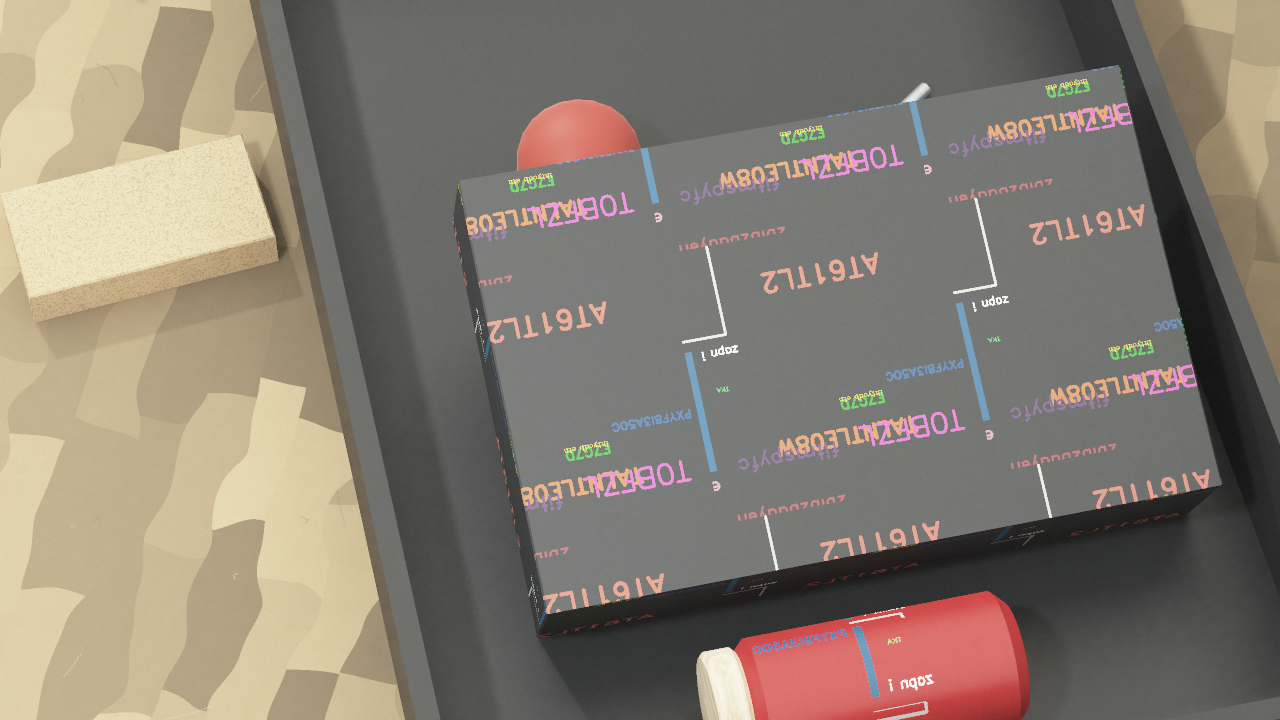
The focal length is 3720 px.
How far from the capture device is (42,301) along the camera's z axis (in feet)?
5.620

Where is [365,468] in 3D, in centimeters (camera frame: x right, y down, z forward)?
(-11.8, 4.7, 159.6)

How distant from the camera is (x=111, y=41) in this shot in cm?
181.7

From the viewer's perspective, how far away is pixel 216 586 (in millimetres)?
1649

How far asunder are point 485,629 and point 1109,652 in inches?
10.81

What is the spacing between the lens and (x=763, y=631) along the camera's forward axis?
163.7 centimetres

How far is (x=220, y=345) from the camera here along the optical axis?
172.0 cm

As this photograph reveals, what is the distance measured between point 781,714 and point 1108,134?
11.93 inches

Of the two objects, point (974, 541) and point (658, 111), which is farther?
point (658, 111)

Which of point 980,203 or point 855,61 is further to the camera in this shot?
point 855,61

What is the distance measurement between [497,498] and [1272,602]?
0.348 m

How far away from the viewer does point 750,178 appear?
1625 mm

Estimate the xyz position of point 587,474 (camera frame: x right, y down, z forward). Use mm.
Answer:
(-22, 49, 1588)

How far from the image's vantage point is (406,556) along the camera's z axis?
5.432 ft

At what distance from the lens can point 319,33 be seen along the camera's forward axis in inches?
71.56

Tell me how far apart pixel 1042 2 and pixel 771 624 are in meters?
0.379
